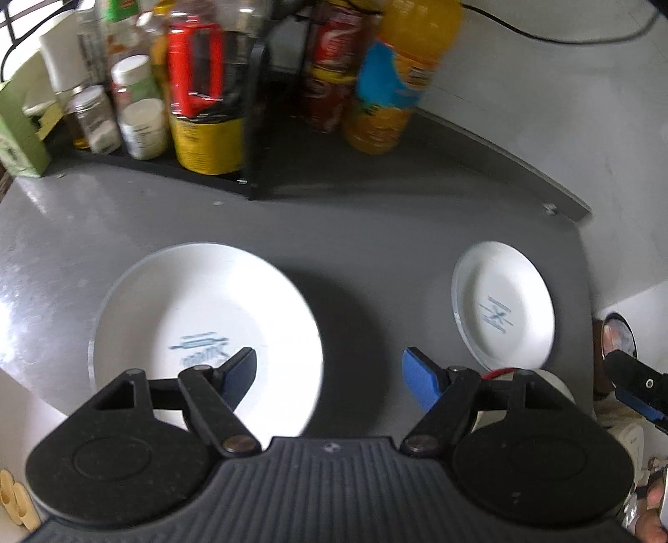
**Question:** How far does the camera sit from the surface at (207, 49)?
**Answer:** It's roughly 18.8 cm from the lens.

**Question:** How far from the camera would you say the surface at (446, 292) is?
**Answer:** About 34.7 cm.

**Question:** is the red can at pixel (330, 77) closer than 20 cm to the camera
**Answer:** no

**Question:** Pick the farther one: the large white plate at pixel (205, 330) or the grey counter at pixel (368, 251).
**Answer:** That would be the grey counter.

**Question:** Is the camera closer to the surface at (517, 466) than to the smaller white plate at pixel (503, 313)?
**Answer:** yes

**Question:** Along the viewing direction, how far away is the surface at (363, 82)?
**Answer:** 30.8 cm from the camera.

